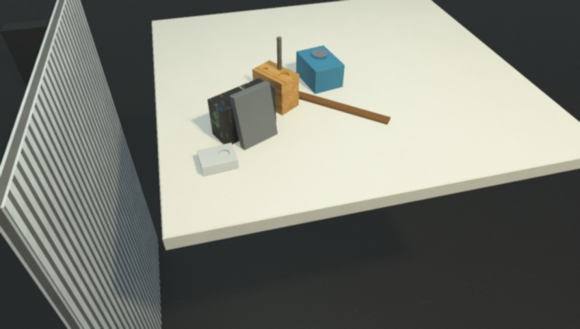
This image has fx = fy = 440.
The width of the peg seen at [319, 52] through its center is 3 centimetres.
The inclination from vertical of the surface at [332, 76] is 0 deg.
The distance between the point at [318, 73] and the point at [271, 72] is 10 centimetres.
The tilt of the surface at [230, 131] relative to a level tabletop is 90 deg.
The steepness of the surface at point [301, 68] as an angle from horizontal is 90 deg.
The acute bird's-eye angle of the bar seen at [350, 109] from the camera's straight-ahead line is 62 deg.
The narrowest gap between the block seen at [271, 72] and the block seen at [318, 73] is 5 centimetres.
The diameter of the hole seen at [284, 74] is 2 centimetres.
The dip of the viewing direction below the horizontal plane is 42 deg.
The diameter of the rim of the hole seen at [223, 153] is 2 centimetres.
